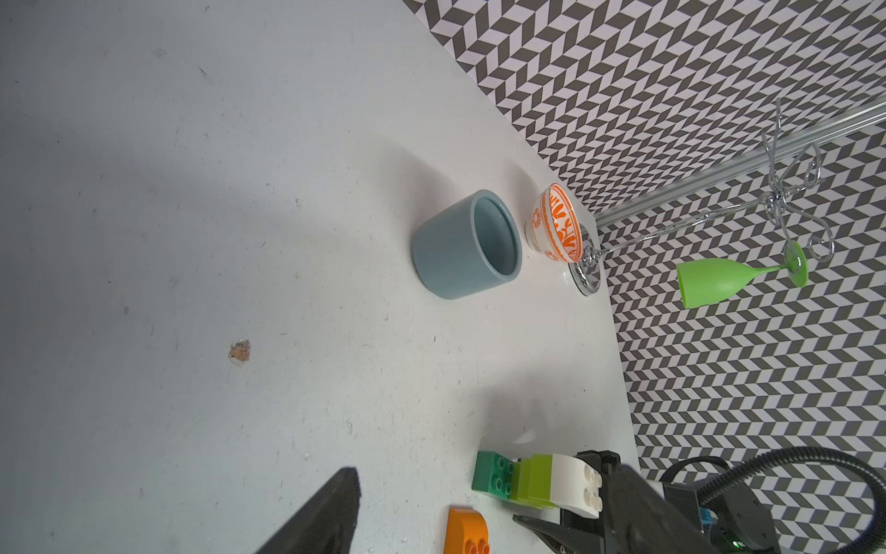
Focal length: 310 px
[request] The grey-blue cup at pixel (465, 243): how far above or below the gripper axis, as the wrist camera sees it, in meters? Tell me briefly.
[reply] Shift 0.014 m up to line up.
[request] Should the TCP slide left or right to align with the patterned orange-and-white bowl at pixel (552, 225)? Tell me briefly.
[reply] My answer: right.
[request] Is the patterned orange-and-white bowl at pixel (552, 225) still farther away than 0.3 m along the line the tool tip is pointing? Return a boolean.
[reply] True
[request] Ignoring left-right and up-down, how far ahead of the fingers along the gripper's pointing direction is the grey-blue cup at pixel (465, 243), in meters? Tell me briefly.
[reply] 0.174 m from the fingertips.
